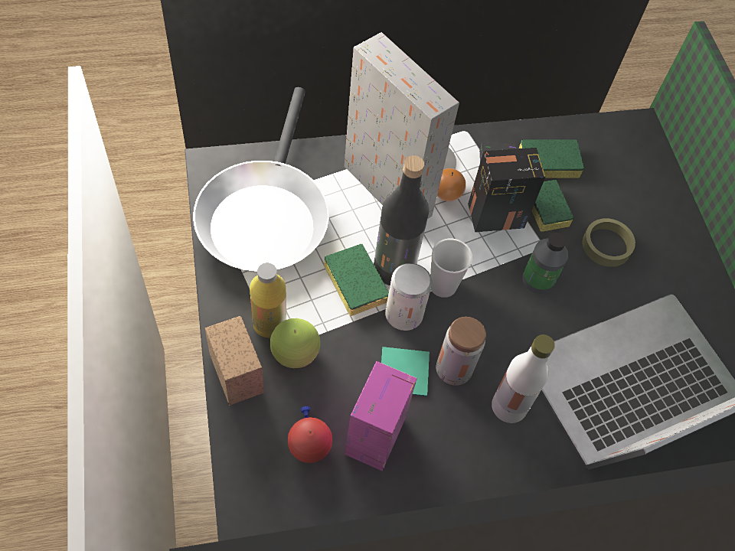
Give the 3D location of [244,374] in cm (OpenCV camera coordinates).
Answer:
(-18.8, 15.2, 131.0)

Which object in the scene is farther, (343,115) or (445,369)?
(343,115)

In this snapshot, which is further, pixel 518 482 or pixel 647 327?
pixel 647 327

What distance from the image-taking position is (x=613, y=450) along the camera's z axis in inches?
54.33

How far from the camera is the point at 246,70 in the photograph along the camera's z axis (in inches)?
69.60

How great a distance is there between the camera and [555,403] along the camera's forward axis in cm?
141.5

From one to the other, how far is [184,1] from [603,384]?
1.021 m

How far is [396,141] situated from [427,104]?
12.1 cm

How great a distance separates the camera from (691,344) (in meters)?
1.490

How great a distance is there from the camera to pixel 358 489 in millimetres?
1329

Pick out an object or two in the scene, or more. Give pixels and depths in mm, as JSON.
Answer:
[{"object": "box", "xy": [396, 120], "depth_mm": 1402}]

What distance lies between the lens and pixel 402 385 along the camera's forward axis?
1245 millimetres

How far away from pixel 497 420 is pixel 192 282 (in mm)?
1310

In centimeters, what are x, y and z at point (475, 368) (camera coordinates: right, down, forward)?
(18.2, 15.7, 145.0)

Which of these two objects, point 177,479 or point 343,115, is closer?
point 343,115

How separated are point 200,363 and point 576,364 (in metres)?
1.212

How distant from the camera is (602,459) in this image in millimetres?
1328

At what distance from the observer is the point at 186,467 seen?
219.7 cm
